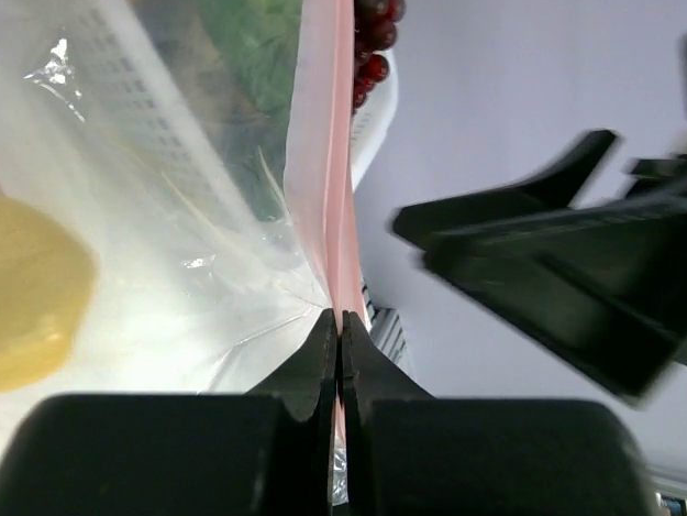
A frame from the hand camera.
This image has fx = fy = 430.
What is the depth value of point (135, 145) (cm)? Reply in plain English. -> Point (135, 145) sits about 28.3 cm away.
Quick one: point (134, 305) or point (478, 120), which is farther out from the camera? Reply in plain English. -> Point (478, 120), it's more distant.
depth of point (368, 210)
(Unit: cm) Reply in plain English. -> Approximately 60.8 cm.
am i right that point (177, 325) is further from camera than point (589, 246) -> Yes
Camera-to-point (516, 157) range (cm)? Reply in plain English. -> The camera is 48.6 cm from point (516, 157).
